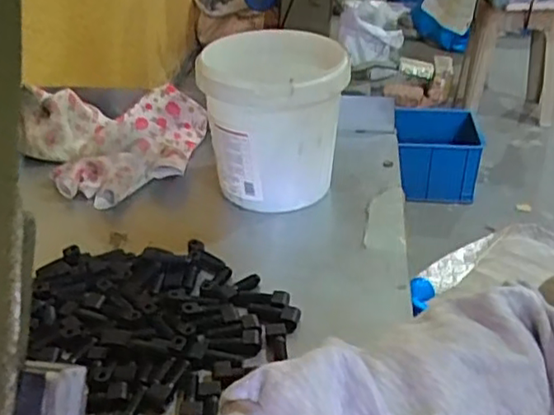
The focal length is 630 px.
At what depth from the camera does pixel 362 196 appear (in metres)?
0.558

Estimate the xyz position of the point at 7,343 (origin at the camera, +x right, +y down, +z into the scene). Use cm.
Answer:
(-5.4, 2.7, 12.5)

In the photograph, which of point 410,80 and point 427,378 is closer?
point 427,378

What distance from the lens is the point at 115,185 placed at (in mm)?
543

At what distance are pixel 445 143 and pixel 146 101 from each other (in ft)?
5.085

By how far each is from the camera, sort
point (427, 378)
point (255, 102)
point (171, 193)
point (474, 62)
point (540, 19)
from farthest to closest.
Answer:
point (474, 62) > point (540, 19) > point (171, 193) > point (255, 102) > point (427, 378)

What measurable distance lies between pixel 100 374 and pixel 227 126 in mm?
218

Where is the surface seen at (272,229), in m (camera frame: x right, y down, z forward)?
(-0.004, 0.018, 0.523)

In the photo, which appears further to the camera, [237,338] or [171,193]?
[171,193]

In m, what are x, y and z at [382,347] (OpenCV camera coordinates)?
(0.053, 0.070, 0.313)

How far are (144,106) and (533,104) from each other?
2306 millimetres

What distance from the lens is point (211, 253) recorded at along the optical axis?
48.3 centimetres

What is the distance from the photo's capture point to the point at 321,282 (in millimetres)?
466

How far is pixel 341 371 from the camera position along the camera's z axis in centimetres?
27.4

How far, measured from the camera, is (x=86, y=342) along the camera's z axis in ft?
1.313

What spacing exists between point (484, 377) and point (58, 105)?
0.487m

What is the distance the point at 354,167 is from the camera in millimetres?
592

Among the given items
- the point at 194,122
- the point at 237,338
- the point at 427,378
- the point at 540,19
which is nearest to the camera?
the point at 427,378

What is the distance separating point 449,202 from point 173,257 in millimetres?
1693

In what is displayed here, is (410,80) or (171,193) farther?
(410,80)

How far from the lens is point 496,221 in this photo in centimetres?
211.6

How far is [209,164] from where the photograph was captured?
606 mm

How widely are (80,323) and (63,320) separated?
0.038 ft
